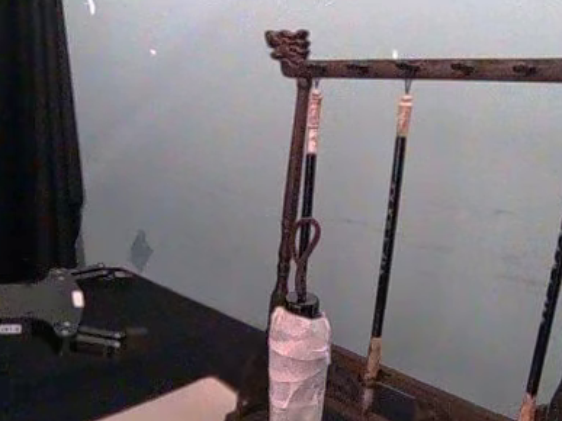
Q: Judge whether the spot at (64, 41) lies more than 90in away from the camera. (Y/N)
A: N
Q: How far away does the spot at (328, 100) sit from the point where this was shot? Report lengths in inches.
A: 26.3in
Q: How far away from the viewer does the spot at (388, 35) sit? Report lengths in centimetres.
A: 60.6cm
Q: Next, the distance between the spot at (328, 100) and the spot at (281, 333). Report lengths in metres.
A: 0.567m
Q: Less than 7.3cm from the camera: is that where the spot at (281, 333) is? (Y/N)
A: N
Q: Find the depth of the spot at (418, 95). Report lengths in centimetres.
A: 59.0cm
